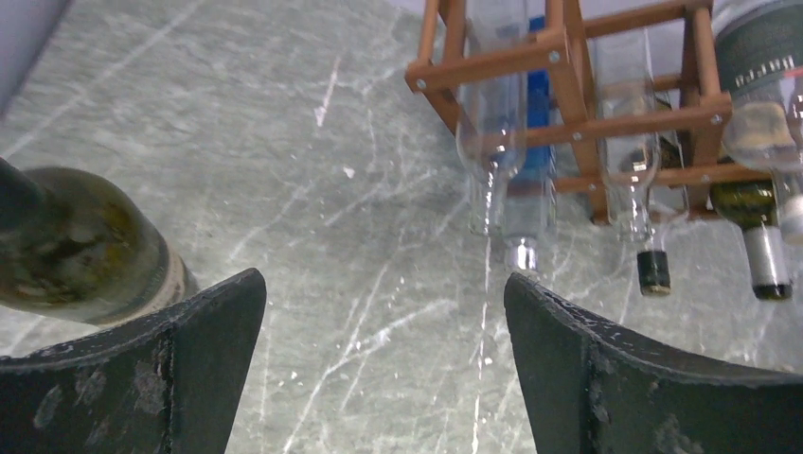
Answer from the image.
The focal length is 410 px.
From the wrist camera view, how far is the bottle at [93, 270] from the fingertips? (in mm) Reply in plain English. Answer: I'd put it at 149 mm.
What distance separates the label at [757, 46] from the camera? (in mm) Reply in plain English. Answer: Roughly 342 mm.
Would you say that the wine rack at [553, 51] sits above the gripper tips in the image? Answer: Yes.
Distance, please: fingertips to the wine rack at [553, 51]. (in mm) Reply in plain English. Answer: Estimated at 229 mm.
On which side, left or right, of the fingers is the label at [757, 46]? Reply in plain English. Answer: Hmm, right.
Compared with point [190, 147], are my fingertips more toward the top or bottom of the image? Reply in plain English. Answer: The fingertips are nearer the bottom of the image than point [190, 147].
